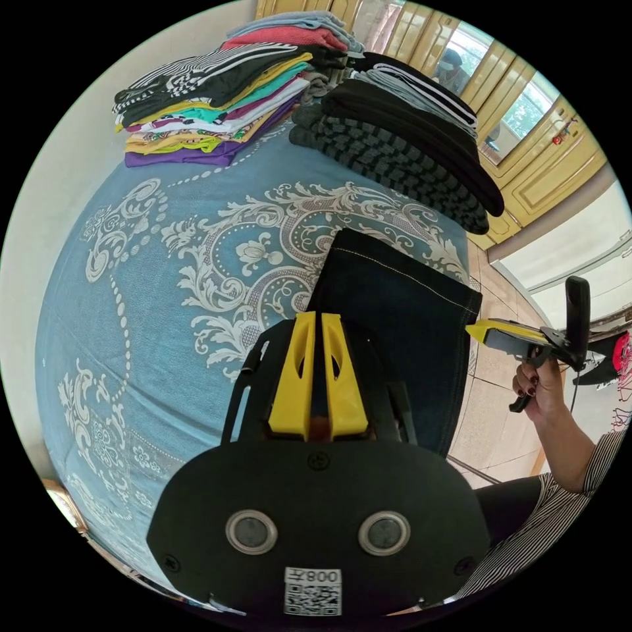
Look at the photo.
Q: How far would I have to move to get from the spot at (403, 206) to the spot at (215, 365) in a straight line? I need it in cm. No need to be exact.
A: 46cm.
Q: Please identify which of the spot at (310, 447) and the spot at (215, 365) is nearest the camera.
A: The spot at (310, 447).
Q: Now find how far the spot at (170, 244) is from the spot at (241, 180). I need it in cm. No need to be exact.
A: 19cm.
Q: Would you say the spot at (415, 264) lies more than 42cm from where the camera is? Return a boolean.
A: False
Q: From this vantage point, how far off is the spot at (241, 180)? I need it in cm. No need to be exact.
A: 29cm.
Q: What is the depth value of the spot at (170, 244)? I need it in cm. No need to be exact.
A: 25cm.
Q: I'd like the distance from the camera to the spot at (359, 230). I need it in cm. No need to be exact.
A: 30cm.
